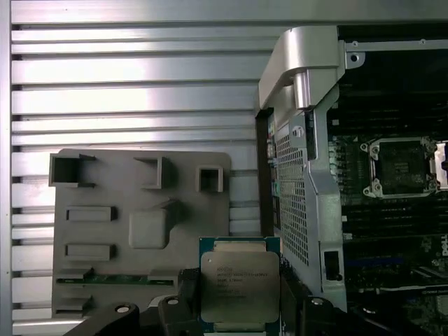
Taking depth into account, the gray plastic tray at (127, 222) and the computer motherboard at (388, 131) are 13.6 inches apart.
